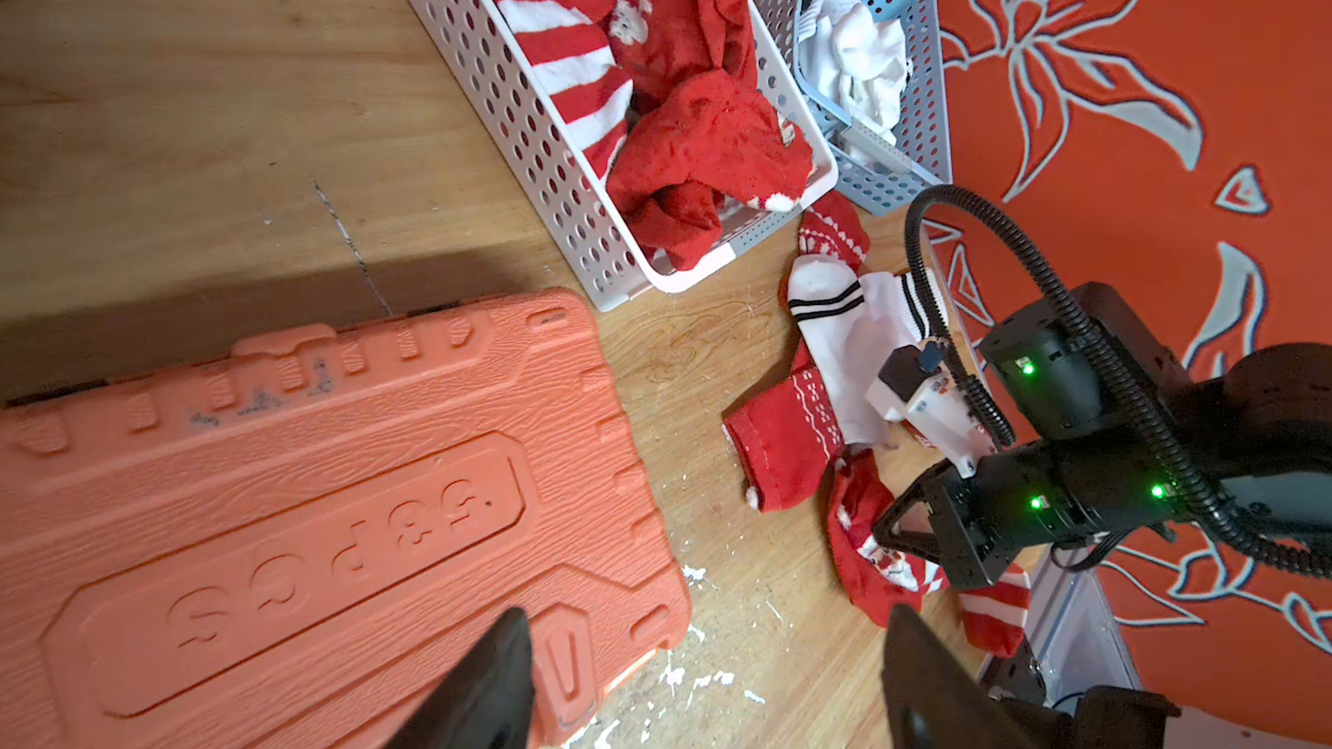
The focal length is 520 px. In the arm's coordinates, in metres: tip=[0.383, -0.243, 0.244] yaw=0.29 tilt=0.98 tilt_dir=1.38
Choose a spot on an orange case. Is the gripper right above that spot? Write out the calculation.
Orange case: at (250, 537)
Going straight down, the gripper lands at: (483, 582)
Error right in the picture ≈ -0.083 m
Error up in the picture ≈ 0.016 m
Picture right, in the arm's axes = (cos(yaw), sin(yaw)) = (cos(0.29), sin(0.29)) = (0.958, 0.286)
Picture up, in the arm's axes = (-sin(yaw), cos(yaw)) = (-0.286, 0.958)
Move = error right * picture right + error up * picture up = -0.083 * (0.958, 0.286) + 0.016 * (-0.286, 0.958) = (-0.084, -0.008) m
Target = tip + move = (0.383, -0.243) + (-0.084, -0.008) = (0.299, -0.251) m
Distance to move = sqrt((-0.084)^2 + (-0.008)^2) = 0.084 m
Lined up (within 0.02 m)? 0.084 >= 0.02, so no
